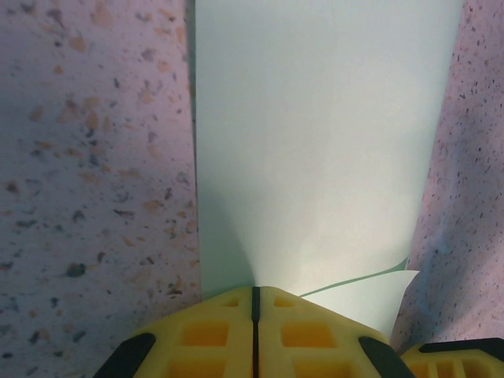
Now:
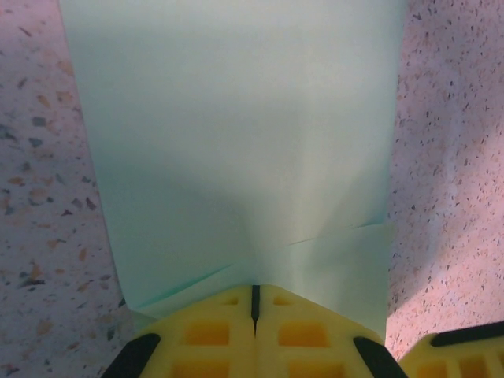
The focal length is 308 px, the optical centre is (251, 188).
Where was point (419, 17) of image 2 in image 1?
[463, 97]
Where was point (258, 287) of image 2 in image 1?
on the gripper
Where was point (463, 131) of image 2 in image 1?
[483, 189]
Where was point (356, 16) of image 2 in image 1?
[419, 96]
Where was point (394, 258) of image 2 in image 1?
[416, 293]
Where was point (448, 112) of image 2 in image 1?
[474, 173]
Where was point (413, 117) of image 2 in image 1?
[448, 176]
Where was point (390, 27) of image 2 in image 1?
[442, 105]
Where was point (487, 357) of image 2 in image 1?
moved
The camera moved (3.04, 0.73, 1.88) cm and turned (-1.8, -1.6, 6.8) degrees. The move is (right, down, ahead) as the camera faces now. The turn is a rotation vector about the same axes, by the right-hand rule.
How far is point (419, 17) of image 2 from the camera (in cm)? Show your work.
Match in image 1: (463, 97)
Lens distortion: small
With the camera's turn undone = (463, 97) rotated by (1.8, 1.6, -6.8) degrees = (465, 59)
Parallax in x = 465 - 419 = 46 px
Pixels from centre = 465 - 251 = 214 px
Depth = (focal length * move right - pixels from centre * move ahead) / parallax = (308 * 3.04 - 214 * 1.88) / 46 = (936.32 - 402.32) / 46 = 534 / 46 = 11.6 cm
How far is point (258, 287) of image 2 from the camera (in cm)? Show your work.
Match in image 1: it moves with the camera, so can't triangulate
Estimated depth: about 8.6 cm
